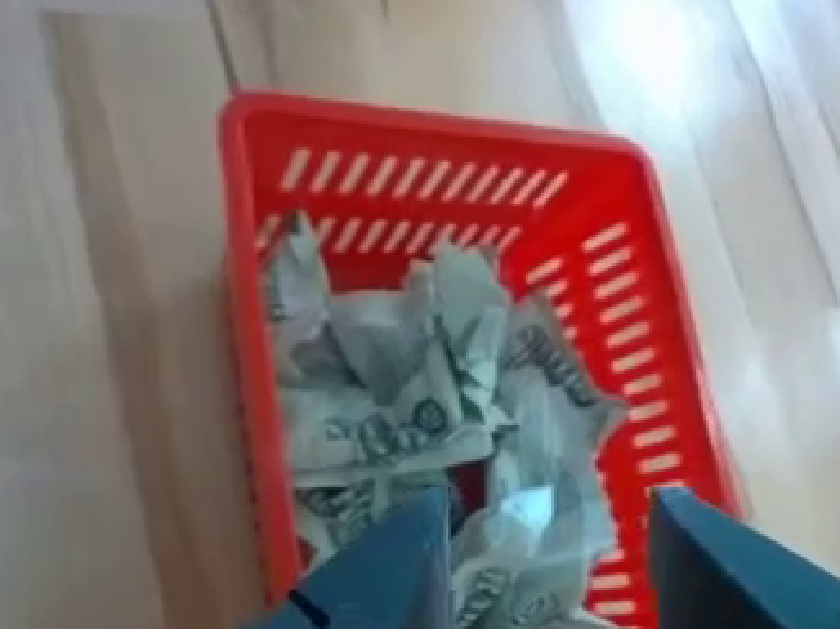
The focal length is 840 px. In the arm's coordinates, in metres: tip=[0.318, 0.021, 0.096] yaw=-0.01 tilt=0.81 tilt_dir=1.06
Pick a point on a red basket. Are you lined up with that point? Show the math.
Red basket: at (403, 176)
Where the gripper would land if lowered vertically: (323, 599)
Error right in the picture ≈ 0.000 m
Error up in the picture ≈ 0.094 m
Picture right, in the arm's axes = (cos(yaw), sin(yaw)) = (cos(-0.01), sin(-0.01)) = (1.000, -0.010)
Picture up, in the arm's axes = (-sin(yaw), cos(yaw)) = (0.010, 1.000)
Move = error right × picture right + error up × picture up = 0.000 × (1.000, -0.010) + 0.094 × (0.010, 1.000) = (0.001, 0.094) m
Target = tip + move = (0.318, 0.021) + (0.001, 0.094) = (0.319, 0.115) m
Distance to move = √(0.001² + 0.094²) = 0.094 m
Lined up (within 0.02 m)? 0.094 ≥ 0.02, so no
